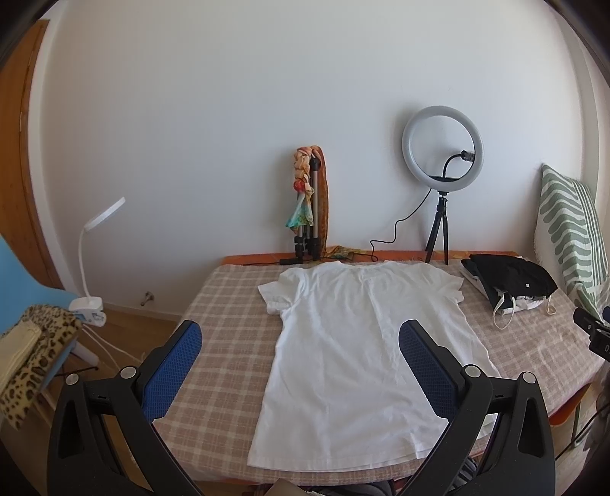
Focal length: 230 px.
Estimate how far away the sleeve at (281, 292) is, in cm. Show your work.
Real span ≈ 10.3 cm
Endpoints: (265, 302), (302, 280)
Span in pixels = √((302 - 265)² + (302 - 280)²) = 43 px
Distance from the camera = focal length · real span / span in pixels = 230 · 10.3 / 43 = 55.1 cm
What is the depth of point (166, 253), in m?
0.805
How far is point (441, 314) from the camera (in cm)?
42.5
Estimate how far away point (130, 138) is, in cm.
60.9
